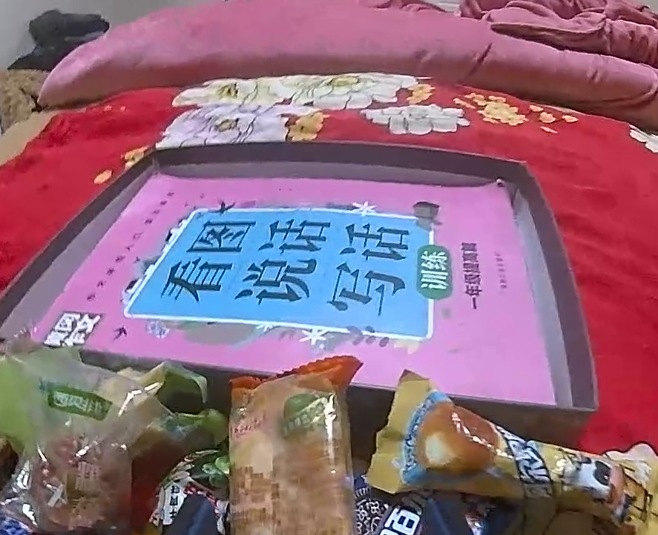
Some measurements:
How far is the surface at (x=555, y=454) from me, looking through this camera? Approximately 5in
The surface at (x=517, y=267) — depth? Approximately 10in
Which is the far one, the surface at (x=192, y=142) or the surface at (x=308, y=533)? The surface at (x=192, y=142)
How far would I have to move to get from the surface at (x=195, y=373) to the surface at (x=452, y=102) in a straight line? Approximately 17in
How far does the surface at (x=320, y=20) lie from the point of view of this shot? Approximately 26in
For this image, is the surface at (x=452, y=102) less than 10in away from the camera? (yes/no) No
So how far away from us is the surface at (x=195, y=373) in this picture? Approximately 6in
